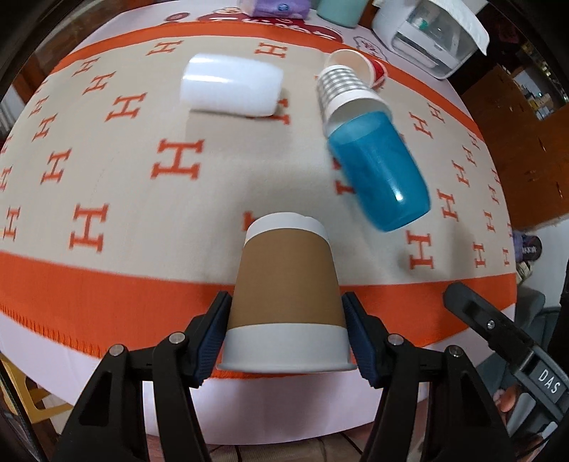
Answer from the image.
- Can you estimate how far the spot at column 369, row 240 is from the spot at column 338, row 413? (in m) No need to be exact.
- 0.18 m
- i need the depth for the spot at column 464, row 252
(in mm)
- 244 mm
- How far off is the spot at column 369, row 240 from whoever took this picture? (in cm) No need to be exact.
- 20 cm
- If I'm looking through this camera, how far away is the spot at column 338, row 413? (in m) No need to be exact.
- 0.16 m
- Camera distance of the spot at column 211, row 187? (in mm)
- 176 mm
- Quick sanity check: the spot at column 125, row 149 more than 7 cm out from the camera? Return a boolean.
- true
